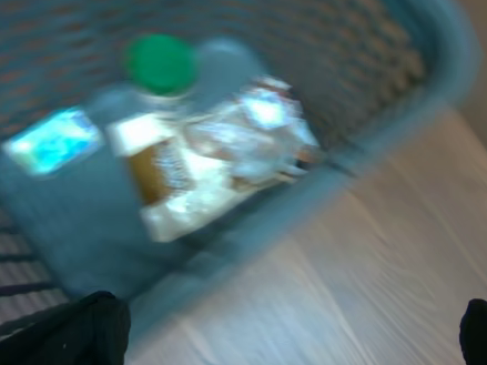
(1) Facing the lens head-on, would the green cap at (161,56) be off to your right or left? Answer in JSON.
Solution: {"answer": "right"}
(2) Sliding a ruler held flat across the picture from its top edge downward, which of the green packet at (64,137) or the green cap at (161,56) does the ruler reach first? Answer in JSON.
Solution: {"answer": "the green cap"}
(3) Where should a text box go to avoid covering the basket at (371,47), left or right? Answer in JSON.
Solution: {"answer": "left"}
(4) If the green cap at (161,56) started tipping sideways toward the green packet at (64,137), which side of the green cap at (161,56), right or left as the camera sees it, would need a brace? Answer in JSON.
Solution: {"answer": "left"}
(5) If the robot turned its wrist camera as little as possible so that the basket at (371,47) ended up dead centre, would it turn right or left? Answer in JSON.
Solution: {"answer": "right"}
